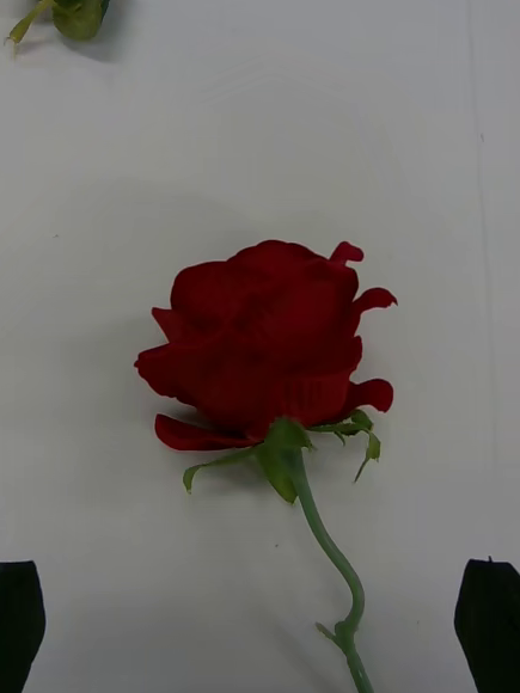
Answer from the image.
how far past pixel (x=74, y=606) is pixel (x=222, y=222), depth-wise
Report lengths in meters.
Around 0.039 m deeper.
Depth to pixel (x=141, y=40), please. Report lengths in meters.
Approximately 0.213 m.
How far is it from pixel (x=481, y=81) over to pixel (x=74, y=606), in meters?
approx 0.325 m
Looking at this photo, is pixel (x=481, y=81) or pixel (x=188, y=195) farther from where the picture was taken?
Pixel (x=481, y=81) is the farther one.
